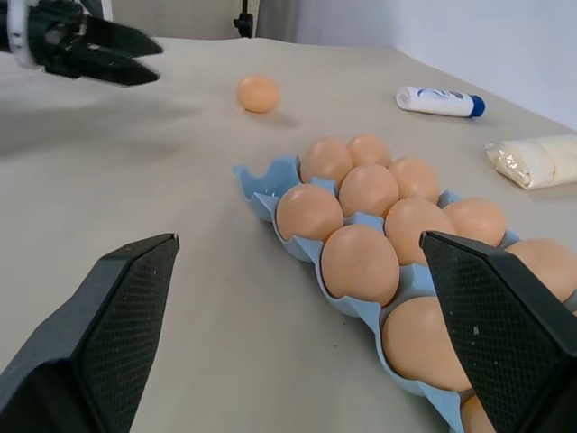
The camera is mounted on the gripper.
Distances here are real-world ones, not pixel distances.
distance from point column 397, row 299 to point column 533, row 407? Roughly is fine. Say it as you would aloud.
five inches
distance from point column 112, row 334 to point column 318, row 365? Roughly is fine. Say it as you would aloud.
five inches
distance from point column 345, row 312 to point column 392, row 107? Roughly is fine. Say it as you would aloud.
sixteen inches
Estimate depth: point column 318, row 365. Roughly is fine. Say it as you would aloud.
seven inches
